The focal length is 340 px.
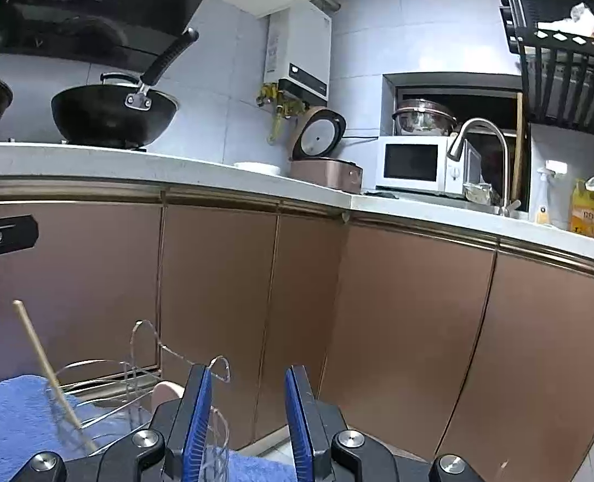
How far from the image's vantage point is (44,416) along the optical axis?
0.285 m

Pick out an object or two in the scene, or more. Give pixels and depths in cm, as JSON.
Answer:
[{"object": "rack", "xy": [109, 391], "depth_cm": 46.7}, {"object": "chopstick", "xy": [52, 375], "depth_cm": 17.5}, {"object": "white counter", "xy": [76, 161], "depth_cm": 39.7}, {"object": "microwave", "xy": [422, 164], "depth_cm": 136.3}]

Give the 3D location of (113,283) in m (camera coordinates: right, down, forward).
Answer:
(-0.287, 0.061, 0.473)

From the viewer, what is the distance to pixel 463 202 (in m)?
1.266

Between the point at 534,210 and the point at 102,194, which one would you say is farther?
the point at 534,210

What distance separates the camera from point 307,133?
1481mm

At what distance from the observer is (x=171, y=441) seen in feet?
0.233

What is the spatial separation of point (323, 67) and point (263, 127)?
1.481 ft

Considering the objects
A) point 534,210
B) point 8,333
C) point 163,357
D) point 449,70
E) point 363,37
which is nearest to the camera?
point 8,333

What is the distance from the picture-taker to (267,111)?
1.467 metres

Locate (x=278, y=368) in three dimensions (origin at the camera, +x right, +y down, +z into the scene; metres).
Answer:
(-0.045, 0.336, 0.850)

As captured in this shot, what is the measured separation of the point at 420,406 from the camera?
0.832m

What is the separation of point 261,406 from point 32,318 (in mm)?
631

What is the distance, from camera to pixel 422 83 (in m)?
1.506

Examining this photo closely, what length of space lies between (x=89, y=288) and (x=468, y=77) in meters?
1.659

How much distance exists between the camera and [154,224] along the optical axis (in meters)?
0.523

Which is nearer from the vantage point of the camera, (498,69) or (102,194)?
(102,194)

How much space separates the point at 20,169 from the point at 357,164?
1.429 meters
